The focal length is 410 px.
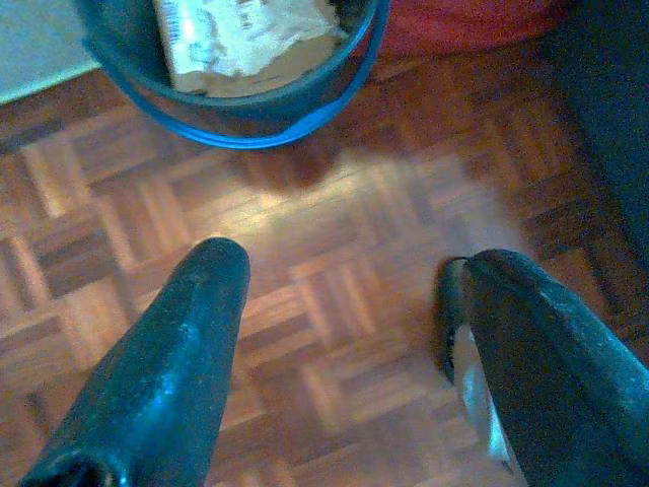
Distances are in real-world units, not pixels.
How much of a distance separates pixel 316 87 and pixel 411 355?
16.73 inches

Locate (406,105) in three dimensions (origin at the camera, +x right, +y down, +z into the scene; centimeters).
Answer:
(13.0, -22.1, 64.9)

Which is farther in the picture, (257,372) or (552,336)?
(257,372)

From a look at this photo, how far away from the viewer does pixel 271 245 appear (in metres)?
0.660

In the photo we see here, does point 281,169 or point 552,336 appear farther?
point 281,169

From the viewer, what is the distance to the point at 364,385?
644 mm

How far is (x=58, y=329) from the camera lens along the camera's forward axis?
66.9 centimetres

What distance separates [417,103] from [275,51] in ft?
0.804

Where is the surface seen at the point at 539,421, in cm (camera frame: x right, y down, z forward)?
(3.7, 3.0, 7.0)

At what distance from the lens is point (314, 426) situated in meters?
0.642

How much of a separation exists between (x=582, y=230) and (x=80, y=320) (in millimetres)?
811

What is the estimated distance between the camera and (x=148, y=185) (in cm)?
67.5

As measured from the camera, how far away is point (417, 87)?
648 mm

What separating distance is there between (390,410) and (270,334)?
0.224 meters

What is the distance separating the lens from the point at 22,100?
67.3 centimetres

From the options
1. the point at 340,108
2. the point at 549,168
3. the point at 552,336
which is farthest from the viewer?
the point at 549,168

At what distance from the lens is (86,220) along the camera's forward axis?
0.678 metres

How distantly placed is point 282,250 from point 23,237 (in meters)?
0.432

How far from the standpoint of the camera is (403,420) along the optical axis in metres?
0.640

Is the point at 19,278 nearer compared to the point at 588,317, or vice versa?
the point at 588,317

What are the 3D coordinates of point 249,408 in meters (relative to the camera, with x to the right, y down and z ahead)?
(-0.119, 0.262, 0.654)

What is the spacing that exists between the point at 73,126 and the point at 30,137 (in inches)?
2.87

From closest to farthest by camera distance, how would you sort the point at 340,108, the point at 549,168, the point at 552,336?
the point at 552,336, the point at 340,108, the point at 549,168
